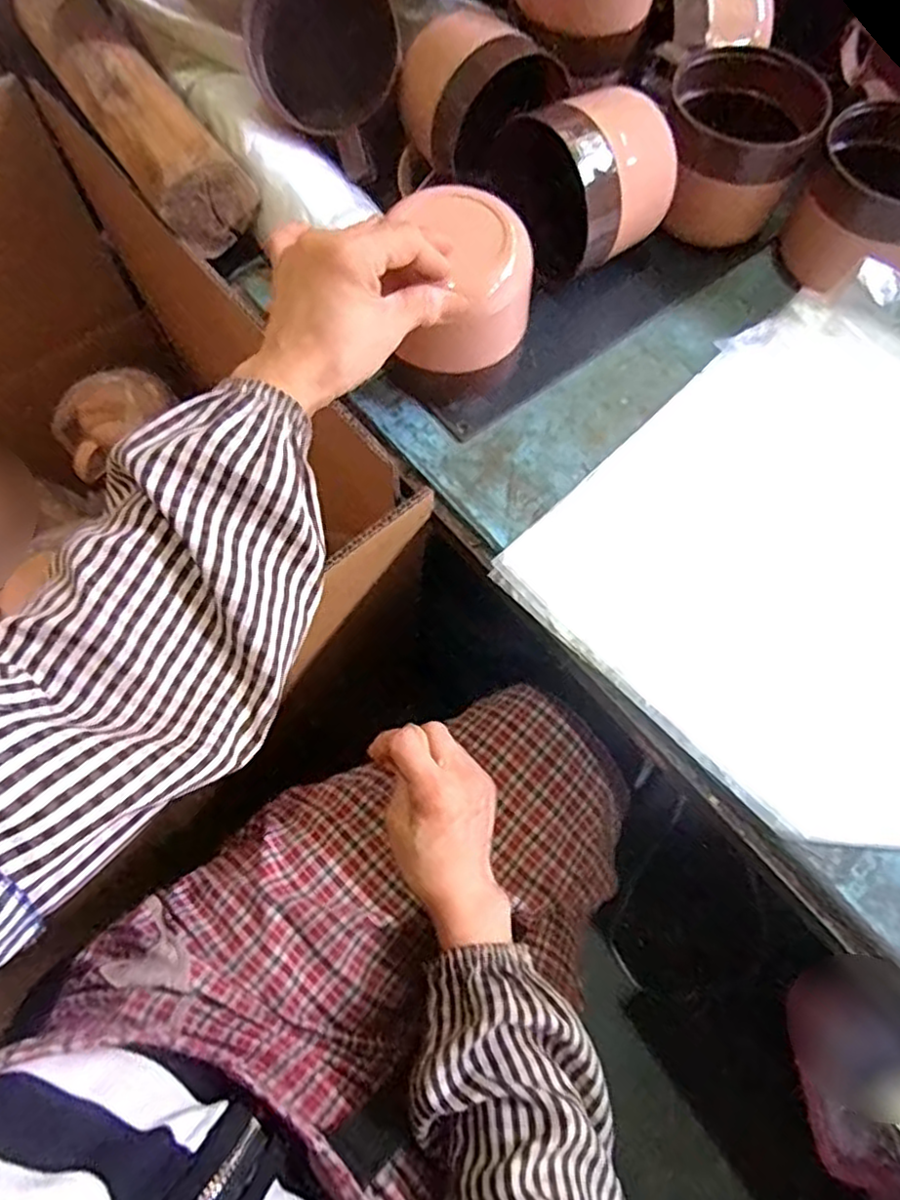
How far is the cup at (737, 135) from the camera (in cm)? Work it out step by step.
Edges: (741, 46), (741, 245)
Physical size ≈ 14.9 cm
Size in the image = 245 − 46 = 199 px
Focal length ≈ 690 px
Depth = focal length × physical size / size in the image = 690 × 14.9 / 199 = 51.7 cm
